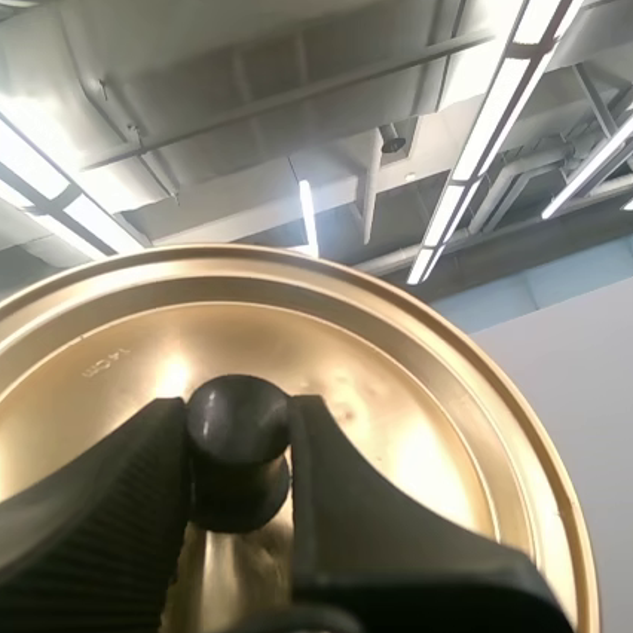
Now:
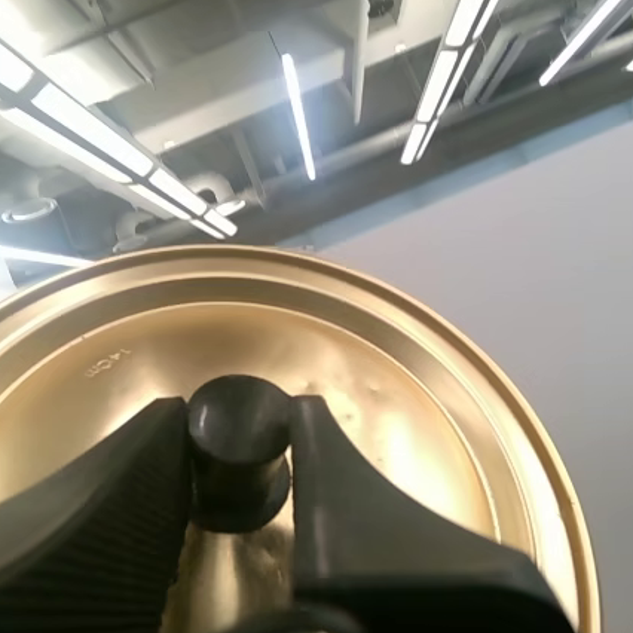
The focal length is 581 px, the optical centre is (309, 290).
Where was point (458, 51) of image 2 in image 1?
[464, 185]
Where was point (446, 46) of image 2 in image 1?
[453, 181]
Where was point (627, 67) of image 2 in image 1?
[625, 207]
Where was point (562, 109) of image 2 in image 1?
[564, 241]
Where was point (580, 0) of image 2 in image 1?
[578, 147]
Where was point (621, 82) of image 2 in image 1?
[620, 220]
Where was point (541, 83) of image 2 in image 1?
[543, 217]
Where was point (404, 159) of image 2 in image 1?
[411, 280]
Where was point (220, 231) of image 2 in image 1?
hidden
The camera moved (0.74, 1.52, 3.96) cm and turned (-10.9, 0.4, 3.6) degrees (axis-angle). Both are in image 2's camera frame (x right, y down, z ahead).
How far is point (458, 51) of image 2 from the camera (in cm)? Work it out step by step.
Match in image 1: (464, 185)
Lens distortion: small
With the camera's turn undone = (464, 185) rotated by (10.9, -0.4, -3.6) degrees = (457, 55)
Parallax in y = 55 - 51 = 4 px, too small to triangulate
Estimated depth ≈ 260.1 cm
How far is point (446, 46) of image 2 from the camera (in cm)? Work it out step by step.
Match in image 1: (453, 181)
Lens distortion: small
With the camera's turn undone = (453, 181) rotated by (10.9, -0.4, -3.6) degrees = (446, 52)
Parallax in y = 52 - 46 = 6 px, too small to triangulate
Estimated depth ≈ 260.5 cm
